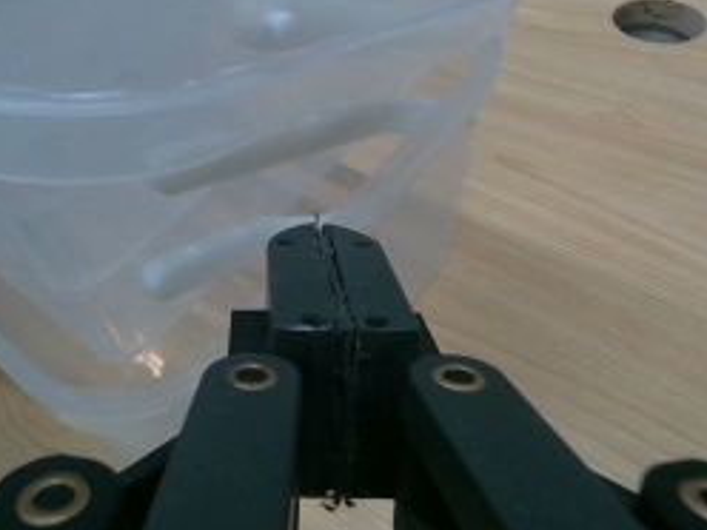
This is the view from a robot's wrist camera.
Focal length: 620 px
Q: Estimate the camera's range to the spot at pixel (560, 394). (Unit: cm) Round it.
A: The depth of the spot at pixel (560, 394) is 24 centimeters.
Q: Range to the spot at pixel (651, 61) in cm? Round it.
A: As far as I can tell, the spot at pixel (651, 61) is 36 centimeters from the camera.
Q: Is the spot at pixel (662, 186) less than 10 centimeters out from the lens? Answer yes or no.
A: no
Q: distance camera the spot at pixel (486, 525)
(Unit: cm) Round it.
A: Seen from the camera, the spot at pixel (486, 525) lies at a depth of 6 centimeters.
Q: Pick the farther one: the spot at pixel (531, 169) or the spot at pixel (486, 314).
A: Out of the spot at pixel (531, 169) and the spot at pixel (486, 314), the one further from the camera is the spot at pixel (531, 169).
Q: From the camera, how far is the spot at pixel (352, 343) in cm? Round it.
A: As far as I can tell, the spot at pixel (352, 343) is 8 centimeters from the camera.
